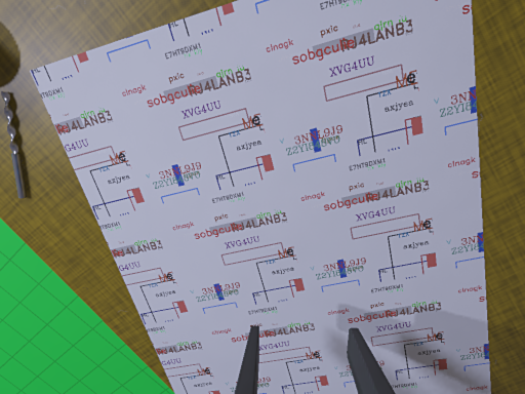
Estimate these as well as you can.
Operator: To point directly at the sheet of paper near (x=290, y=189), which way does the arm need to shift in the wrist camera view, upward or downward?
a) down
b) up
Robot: b) up
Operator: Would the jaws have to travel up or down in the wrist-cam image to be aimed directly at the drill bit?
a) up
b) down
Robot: a) up
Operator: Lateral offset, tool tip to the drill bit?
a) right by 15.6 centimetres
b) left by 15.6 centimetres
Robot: b) left by 15.6 centimetres
